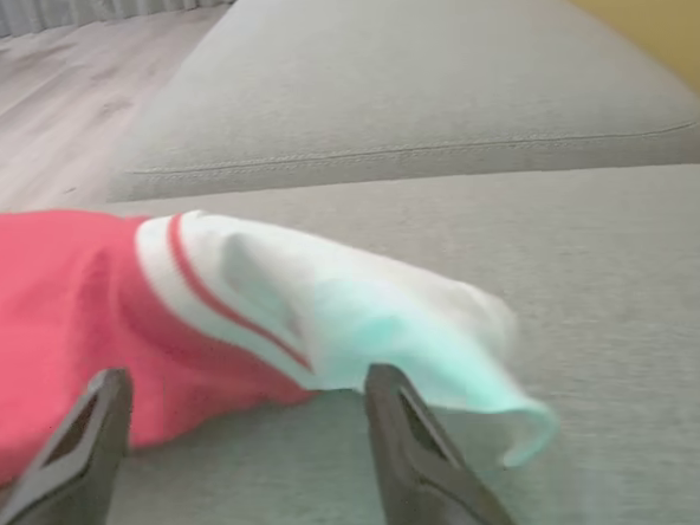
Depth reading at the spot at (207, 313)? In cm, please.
14.5 cm.
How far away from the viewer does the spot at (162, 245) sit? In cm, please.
14.5 cm.
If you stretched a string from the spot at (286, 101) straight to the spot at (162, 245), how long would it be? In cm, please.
45.6 cm.
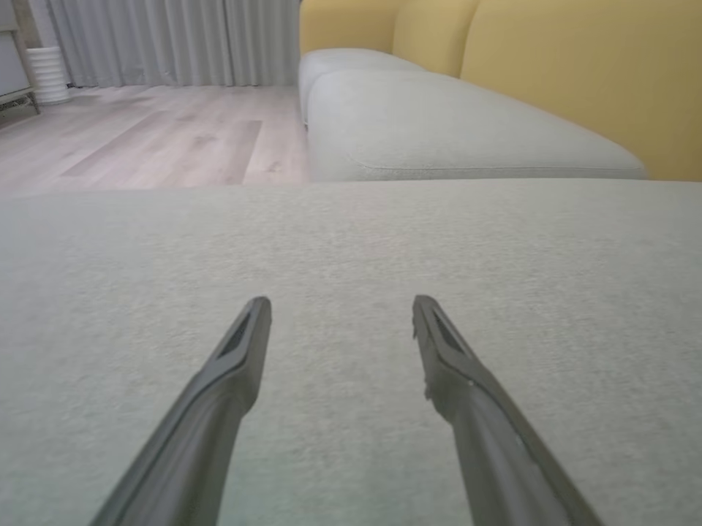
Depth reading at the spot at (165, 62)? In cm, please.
314.1 cm.
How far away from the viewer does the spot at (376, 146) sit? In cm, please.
59.3 cm.
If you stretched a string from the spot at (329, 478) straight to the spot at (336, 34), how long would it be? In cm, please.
281.3 cm.
